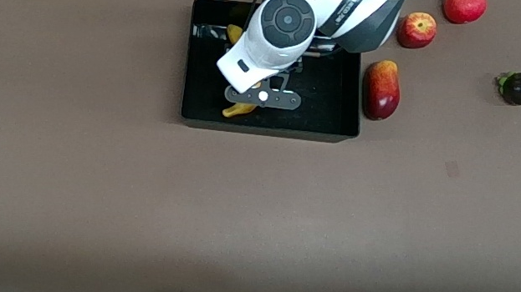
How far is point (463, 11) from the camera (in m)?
1.095
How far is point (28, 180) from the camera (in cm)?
103.8
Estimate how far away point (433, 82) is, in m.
1.098
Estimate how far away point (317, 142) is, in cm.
106.1
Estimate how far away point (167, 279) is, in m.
0.974
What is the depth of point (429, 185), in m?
1.036
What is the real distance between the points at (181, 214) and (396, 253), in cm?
39.9
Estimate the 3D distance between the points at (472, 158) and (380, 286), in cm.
31.0
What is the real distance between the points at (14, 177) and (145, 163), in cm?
25.1
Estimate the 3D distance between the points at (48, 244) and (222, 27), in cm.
54.2
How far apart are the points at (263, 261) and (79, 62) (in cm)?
52.5
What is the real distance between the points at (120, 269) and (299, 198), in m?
0.357
